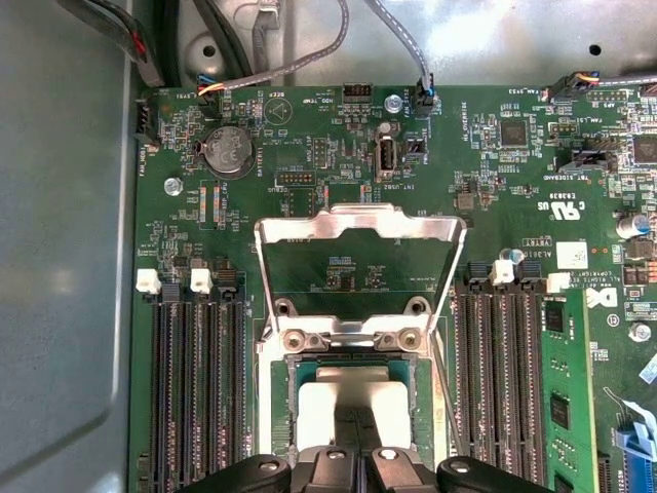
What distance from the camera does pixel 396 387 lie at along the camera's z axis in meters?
0.16

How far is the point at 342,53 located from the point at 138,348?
161 mm

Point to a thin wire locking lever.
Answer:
(442, 387)

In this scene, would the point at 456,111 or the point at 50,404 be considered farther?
the point at 456,111

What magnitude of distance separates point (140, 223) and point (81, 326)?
51 millimetres

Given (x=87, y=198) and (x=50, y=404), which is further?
(x=87, y=198)

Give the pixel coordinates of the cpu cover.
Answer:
(354, 218)

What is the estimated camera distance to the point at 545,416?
0.16m

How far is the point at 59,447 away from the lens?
0.408 feet

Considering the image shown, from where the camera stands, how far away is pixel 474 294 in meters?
0.17

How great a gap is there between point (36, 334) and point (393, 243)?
12.7 cm

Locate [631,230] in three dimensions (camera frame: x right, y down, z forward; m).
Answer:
(0.125, -0.009, 0.165)

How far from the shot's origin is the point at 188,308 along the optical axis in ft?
0.54

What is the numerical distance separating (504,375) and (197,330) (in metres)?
0.12

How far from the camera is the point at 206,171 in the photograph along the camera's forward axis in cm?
17.3

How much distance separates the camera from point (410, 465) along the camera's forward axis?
103mm

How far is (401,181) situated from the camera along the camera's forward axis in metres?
0.17

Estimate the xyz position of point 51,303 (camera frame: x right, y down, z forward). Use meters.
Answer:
(-0.084, 0.016, 0.122)

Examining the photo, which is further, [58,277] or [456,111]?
[456,111]
